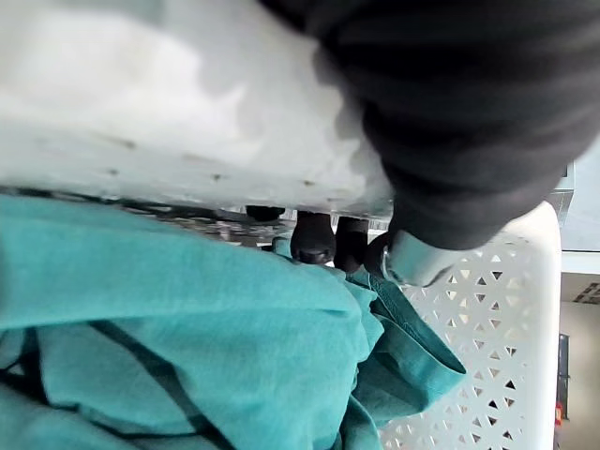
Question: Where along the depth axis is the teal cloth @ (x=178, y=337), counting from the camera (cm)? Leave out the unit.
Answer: 7.9

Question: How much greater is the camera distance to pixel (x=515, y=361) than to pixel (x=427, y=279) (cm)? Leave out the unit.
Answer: 6.0

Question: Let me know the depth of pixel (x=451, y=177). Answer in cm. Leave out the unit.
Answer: 5.3

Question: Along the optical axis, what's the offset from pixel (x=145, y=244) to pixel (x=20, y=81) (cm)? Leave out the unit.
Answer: -3.1

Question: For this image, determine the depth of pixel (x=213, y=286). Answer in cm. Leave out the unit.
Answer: 7.7

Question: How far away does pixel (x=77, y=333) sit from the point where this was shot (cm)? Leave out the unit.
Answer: 7.7

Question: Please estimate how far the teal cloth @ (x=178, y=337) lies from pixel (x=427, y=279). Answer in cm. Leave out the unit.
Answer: 7.9

